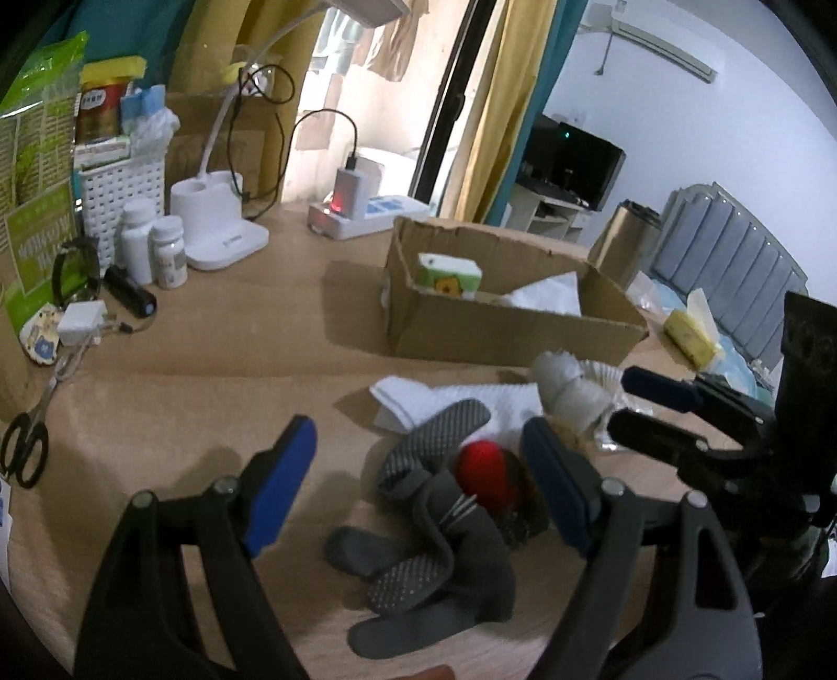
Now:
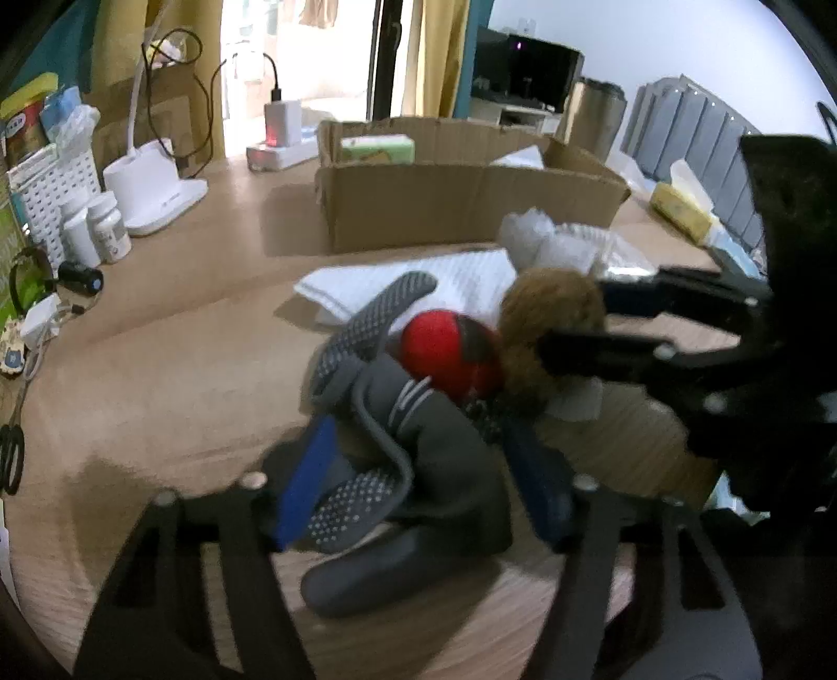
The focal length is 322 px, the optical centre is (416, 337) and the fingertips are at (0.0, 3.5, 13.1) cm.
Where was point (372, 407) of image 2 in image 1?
[432, 511]
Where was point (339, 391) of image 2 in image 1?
[407, 492]
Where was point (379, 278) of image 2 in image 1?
[438, 399]
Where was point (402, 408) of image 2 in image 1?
[454, 515]
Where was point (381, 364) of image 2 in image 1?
[442, 478]
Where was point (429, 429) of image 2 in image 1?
[472, 533]
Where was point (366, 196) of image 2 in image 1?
[436, 320]
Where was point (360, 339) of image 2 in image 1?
[428, 453]
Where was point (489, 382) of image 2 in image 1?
[519, 503]
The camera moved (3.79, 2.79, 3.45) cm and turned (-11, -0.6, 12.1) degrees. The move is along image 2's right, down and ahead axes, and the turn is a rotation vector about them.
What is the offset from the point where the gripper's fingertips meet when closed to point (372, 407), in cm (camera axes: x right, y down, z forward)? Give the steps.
Match in image 1: (432, 511)
Lens distortion: too large to triangulate
Estimated depth ≈ 11.8 cm
Right of the camera = (x − centre x) × depth / focal length = (372 − 416) × 11.8 / 322 = -1.6 cm
Down from the camera = (y − centre y) × depth / focal length = (407 − 337) × 11.8 / 322 = 2.6 cm
From the fingertips = (right, down, depth) − fingertips = (-1.6, 2.6, 11.8) − (0.0, 3.5, 13.1) = (-1.6, -0.9, -1.3) cm
Would the fingertips close on that exact spot? maybe
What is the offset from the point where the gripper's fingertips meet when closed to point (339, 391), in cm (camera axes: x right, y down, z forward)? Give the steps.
Match in image 1: (407, 492)
Lens distortion: small
With the camera's turn undone = (407, 492) rotated by (11, 0.6, -12.1) degrees = (435, 420)
Parallax in x = 435 − 339 = 96 px
Pixels from centre = 435 − 416 = 19 px
Depth = (focal length × move right − pixels from centre × move ahead) / parallax = (322 × 3.79 − 19 × 3.45) / 96 = (1220.38 − 65.55) / 96 = 1154.83 / 96 = 12.0 cm
Right of the camera = (x − centre x) × depth / focal length = (339 − 416) × 12.0 / 322 = -2.9 cm
Down from the camera = (y − centre y) × depth / focal length = (391 − 337) × 12.0 / 322 = 2.0 cm
From the fingertips = (right, down, depth) − fingertips = (-2.9, 2.0, 12.0) − (0.0, 3.5, 13.1) = (-2.9, -1.5, -1.1) cm
Would the fingertips close on that exact spot? maybe
